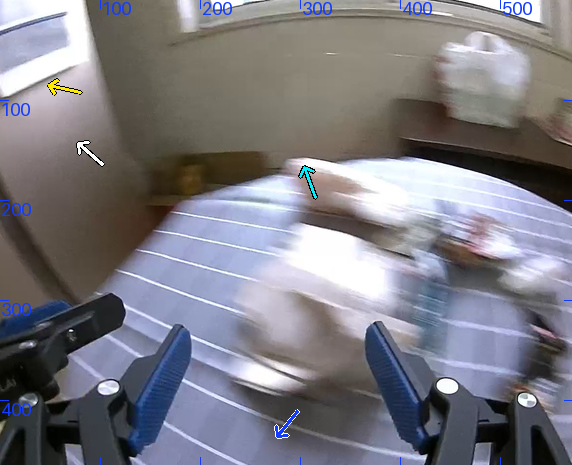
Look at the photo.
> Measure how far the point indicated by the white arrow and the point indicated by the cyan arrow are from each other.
0.757 m
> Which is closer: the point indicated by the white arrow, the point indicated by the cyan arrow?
The point indicated by the cyan arrow
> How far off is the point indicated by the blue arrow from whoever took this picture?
0.146 m
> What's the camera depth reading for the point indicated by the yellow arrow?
0.538 m
